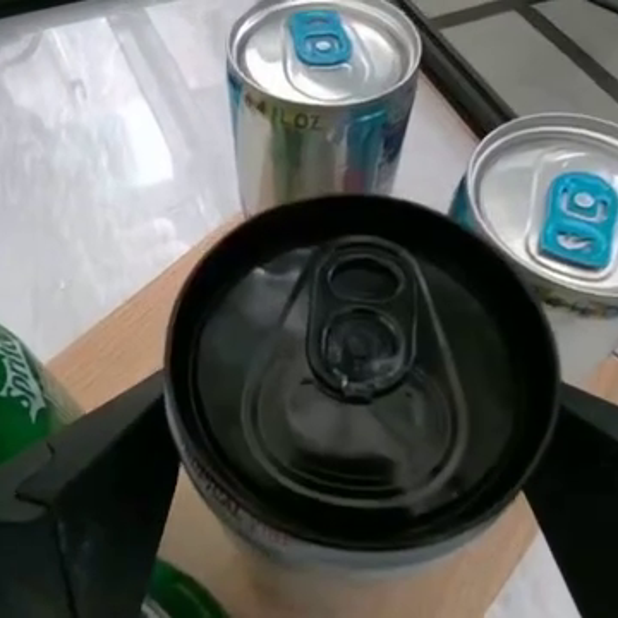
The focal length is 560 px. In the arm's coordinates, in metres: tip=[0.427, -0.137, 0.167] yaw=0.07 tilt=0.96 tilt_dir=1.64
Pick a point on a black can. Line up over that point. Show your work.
Black can: at (363, 369)
Where the gripper would land: (345, 403)
Offset right in the picture ≈ 0.001 m
Offset up in the picture ≈ -0.005 m, after correcting for the viewing angle (in raw pixels, the point is above the landing spot)
Picture right, in the arm's axes = (cos(yaw), sin(yaw)) = (cos(0.07), sin(0.07)) = (0.998, 0.070)
Picture up, in the arm's axes = (-sin(yaw), cos(yaw)) = (-0.070, 0.998)
Move = offset right × picture right + offset up × picture up = 0.001 × (0.998, 0.070) + (-0.005) × (-0.070, 0.998) = (0.001, -0.005) m
Target = tip + move = (0.427, -0.137) + (0.001, -0.005) = (0.428, -0.142) m
Length of the move = √(0.001² + (-0.005)²) = 0.005 m
Lined up already (within 0.02 m)? 0.005 < 0.02, so yes
